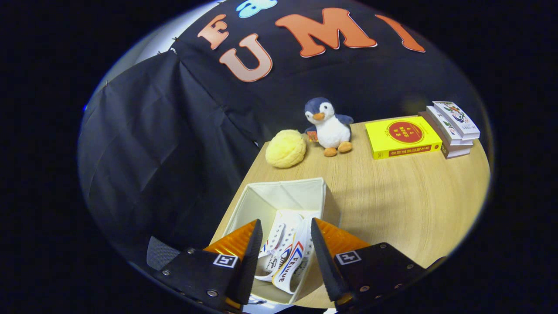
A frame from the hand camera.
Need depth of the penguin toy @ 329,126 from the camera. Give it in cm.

around 46.8 cm

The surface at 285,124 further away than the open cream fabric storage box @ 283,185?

yes

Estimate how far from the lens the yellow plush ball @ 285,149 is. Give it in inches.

around 20.4 in

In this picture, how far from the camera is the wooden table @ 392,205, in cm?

around 26.9 cm

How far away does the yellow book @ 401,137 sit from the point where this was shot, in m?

around 0.347 m

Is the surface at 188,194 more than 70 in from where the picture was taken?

no

